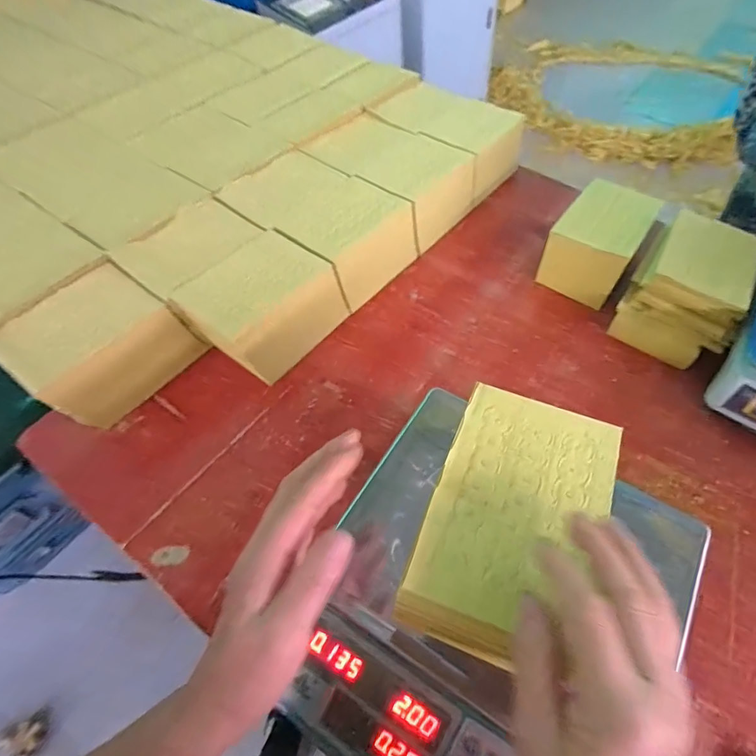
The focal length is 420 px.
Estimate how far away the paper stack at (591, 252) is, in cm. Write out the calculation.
Endpoints: (626, 187), (561, 294)
Physical size ≈ 19.6 cm
Apparent size = √((626 − 561)² + (294 − 187)²) = 125 px
Distance = focal length × physical size ÷ apparent size = 420 × 19.6 ÷ 125 = 65.9 cm
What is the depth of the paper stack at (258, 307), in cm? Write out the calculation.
Endpoints: (213, 345), (314, 254)
Physical size ≈ 18.7 cm
Apparent size = √((314 − 213)² + (345 − 254)²) = 136 px
Distance = focal length × physical size ÷ apparent size = 420 × 18.7 ÷ 136 = 57.8 cm
